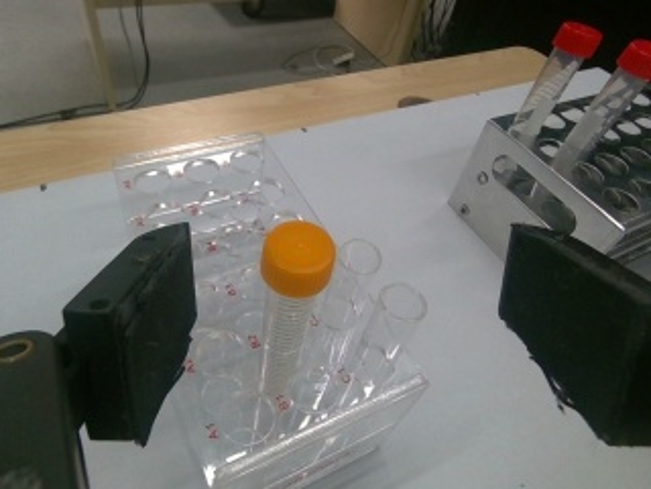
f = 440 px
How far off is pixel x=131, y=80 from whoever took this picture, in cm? 158.4 cm
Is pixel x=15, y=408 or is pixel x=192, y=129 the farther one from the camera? pixel x=192, y=129
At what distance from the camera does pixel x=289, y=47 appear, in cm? 194.8 cm
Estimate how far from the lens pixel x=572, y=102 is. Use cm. 31.0 cm
